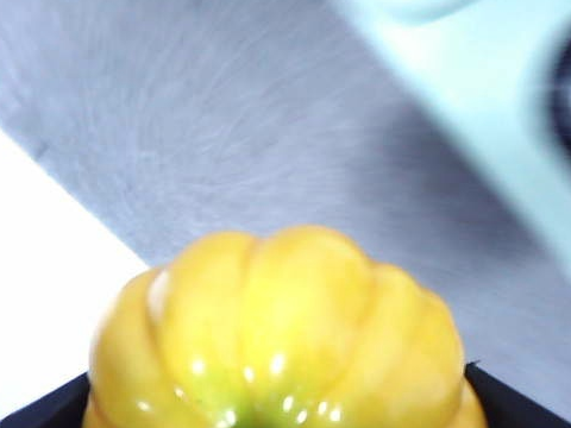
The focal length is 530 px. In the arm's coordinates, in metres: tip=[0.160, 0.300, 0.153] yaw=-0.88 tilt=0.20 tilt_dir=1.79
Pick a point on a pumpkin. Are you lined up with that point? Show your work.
Pumpkin: at (281, 384)
Where the gripper would land: (282, 386)
Offset right in the image: about 0.005 m
Offset up in the image: about 0.018 m
Image right, in the arm's axes = (cos(yaw), sin(yaw)) = (cos(-0.88), sin(-0.88)) = (0.637, -0.771)
Image up, in the arm's axes = (-sin(yaw), cos(yaw)) = (0.771, 0.637)
Move = offset right * image right + offset up * image up = 0.005 * (0.637, -0.771) + 0.018 * (0.771, 0.637) = (0.017, 0.008) m
Target = tip + move = (0.160, 0.300) + (0.017, 0.008) = (0.177, 0.308) m
Length of the move = sqrt(0.017^2 + 0.008^2) = 0.019 m
Lined up (within 0.02 m)? 0.019 < 0.02, so yes
